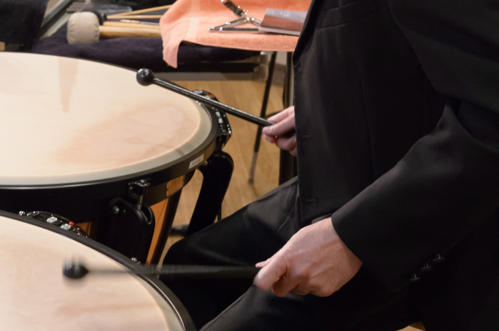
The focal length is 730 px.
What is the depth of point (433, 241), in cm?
99.1
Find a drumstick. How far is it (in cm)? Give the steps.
Position in the image: (169, 271)
Edge pixels: (62, 270), (257, 271)
Apparent size = sqrt((257 - 62)^2 + (271 - 270)^2) = 195 px
Real size ≈ 25.5 cm
Depth = focal length * real size / apparent size = 730 * 25.5 / 195 = 95.5 cm
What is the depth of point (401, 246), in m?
0.999
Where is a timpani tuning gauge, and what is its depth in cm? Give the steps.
Position in the image: (55, 221)
Edge pixels: (19, 212), (88, 234)
Apparent size = sqrt((88 - 19)^2 + (234 - 212)^2) = 72 px
Real size ≈ 10.6 cm
Depth = focal length * real size / apparent size = 730 * 10.6 / 72 = 107.5 cm
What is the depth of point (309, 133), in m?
1.157
